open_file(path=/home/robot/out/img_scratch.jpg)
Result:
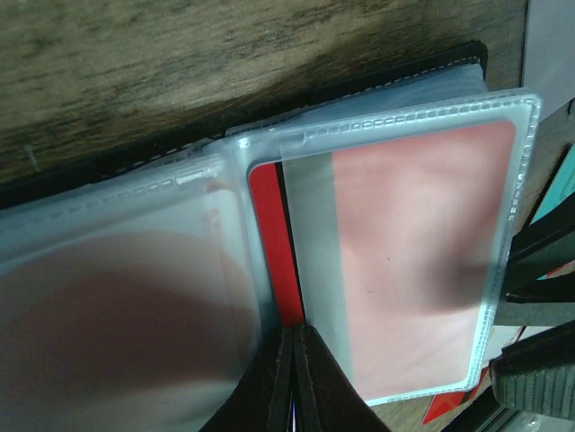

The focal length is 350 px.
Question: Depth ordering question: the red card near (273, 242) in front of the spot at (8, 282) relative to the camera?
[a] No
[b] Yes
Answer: [a]

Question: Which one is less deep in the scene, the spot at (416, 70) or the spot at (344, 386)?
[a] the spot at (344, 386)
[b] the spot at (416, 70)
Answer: [a]

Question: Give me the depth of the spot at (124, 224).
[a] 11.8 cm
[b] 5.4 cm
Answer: [b]

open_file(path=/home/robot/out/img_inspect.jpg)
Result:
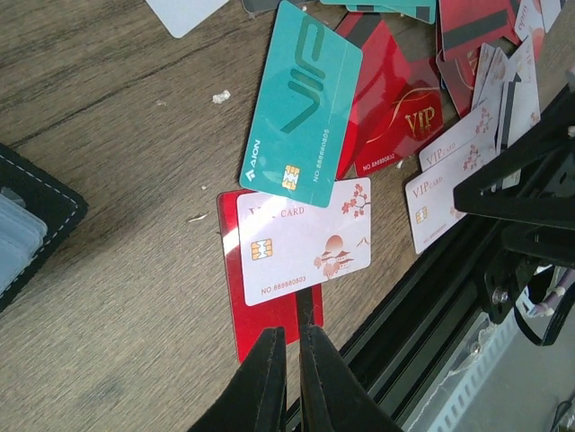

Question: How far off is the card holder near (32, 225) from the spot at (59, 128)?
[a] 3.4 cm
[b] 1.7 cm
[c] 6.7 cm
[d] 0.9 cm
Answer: [a]

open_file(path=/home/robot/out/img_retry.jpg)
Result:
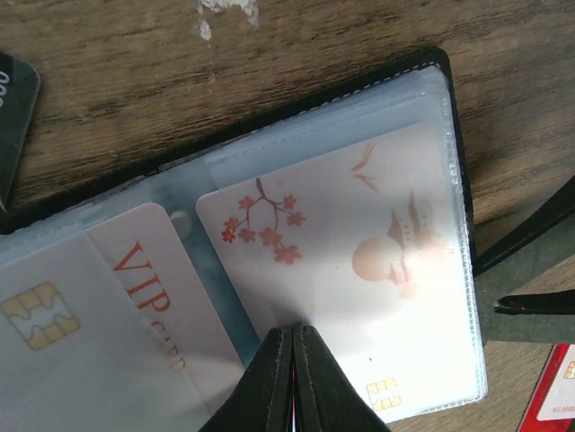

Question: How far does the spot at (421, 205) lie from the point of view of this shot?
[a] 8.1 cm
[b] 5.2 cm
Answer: [a]

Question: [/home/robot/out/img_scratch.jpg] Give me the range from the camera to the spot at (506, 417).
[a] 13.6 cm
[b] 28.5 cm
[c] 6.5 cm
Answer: [b]

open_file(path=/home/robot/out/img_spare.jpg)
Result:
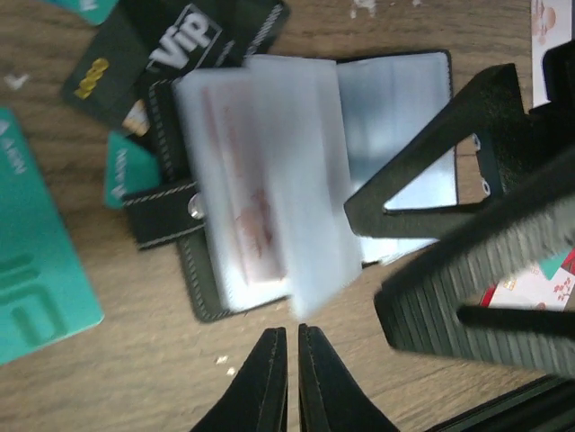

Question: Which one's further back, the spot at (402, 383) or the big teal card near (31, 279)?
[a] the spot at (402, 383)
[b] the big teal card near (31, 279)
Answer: [a]

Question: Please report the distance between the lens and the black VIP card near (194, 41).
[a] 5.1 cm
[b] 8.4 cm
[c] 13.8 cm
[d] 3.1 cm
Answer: [c]

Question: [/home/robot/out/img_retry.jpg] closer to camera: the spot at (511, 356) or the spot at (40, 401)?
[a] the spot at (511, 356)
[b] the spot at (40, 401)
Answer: [b]

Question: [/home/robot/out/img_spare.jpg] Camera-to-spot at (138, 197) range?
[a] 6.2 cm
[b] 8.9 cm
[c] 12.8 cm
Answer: [c]

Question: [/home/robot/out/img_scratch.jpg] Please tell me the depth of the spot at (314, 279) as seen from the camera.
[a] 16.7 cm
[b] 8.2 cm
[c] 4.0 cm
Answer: [b]

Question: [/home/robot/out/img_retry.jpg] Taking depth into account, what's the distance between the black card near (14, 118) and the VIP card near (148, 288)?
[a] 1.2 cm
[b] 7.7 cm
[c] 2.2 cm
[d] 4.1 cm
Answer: [d]

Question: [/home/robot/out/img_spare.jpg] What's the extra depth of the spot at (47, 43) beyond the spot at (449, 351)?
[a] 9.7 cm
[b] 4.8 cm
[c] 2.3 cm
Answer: [b]

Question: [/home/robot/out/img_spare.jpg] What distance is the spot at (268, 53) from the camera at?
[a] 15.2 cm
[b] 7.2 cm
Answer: [a]

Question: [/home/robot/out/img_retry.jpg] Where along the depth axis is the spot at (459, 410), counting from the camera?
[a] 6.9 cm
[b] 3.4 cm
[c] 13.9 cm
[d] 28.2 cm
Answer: [c]

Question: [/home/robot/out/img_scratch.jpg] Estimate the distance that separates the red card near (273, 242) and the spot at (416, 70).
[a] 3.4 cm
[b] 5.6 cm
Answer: [b]

